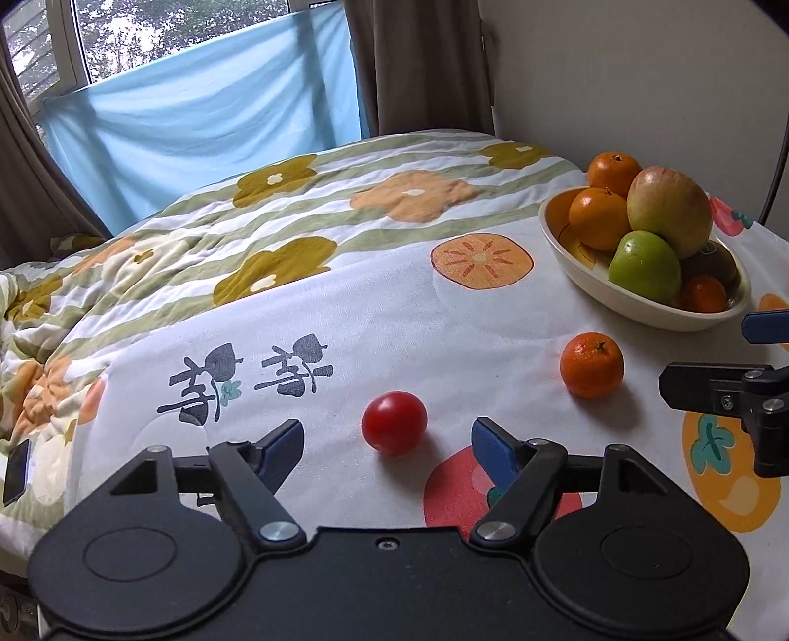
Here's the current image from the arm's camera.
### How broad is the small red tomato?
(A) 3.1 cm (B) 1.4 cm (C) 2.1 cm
A

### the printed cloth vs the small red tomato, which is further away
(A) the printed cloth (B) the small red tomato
A

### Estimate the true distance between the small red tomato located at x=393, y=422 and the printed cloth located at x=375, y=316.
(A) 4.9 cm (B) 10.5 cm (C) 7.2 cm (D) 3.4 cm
B

